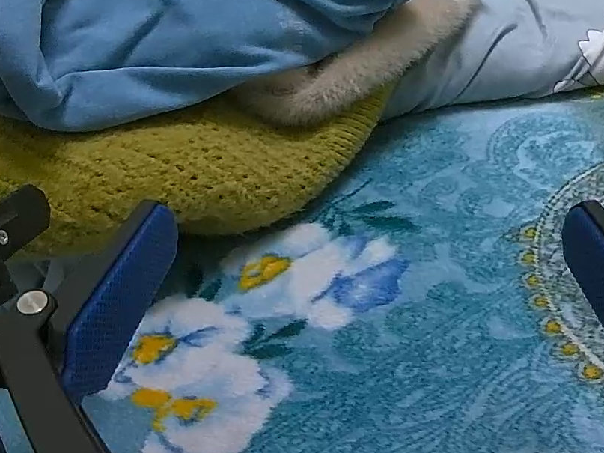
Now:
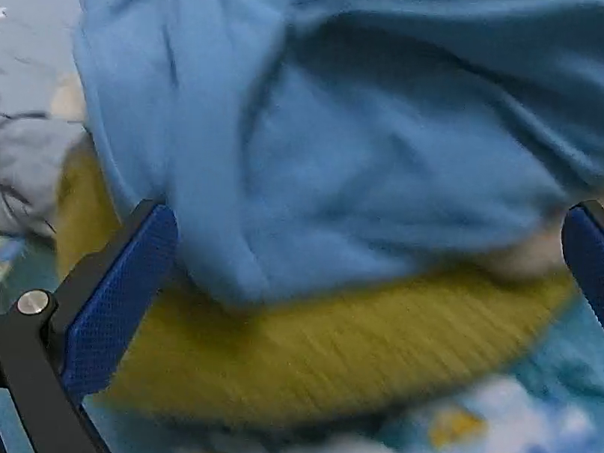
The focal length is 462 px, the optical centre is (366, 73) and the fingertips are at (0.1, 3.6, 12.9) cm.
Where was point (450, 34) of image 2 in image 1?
out of view
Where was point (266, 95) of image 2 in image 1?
out of view
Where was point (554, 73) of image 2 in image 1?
out of view
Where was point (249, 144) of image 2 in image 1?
[55, 14]
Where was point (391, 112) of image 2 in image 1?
out of view
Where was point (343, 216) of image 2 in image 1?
[127, 61]
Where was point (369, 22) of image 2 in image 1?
out of view
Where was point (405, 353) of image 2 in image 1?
[187, 174]
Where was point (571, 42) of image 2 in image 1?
out of view
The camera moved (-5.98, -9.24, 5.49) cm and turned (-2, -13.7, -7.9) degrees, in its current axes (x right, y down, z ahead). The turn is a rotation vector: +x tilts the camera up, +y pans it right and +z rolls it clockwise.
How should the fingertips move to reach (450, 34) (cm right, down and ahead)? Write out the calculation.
Match in image 1: out of view, so can't triangulate
Depth by eye ≈ 21.0 cm
Right of the camera = (x - centre x) · depth / focal length = (450 - 366) · 21.0 / 462 = 3.8 cm
Down from the camera = (y - centre y) · depth / focal length = (34 - 73) · 21.0 / 462 = -1.8 cm
From the fingertips = (right, down, depth) - fingertips = (3.8, -1.8, 21.0) - (0.1, 3.6, 12.9) = (3.7, -5.4, 8.1) cm
Between the fingers? no
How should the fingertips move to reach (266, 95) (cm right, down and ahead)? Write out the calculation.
Match in image 1: out of view, so can't triangulate
Depth by eye ≈ 20.6 cm
Right of the camera = (x - centre x) · depth / focal length = (266 - 366) · 20.6 / 462 = -4.5 cm
Down from the camera = (y - centre y) · depth / focal length = (95 - 73) · 20.6 / 462 = 1.0 cm
From the fingertips = (right, down, depth) - fingertips = (-4.5, 1.0, 20.6) - (0.1, 3.6, 12.9) = (-4.6, -2.6, 7.7) cm
Between the fingers? no
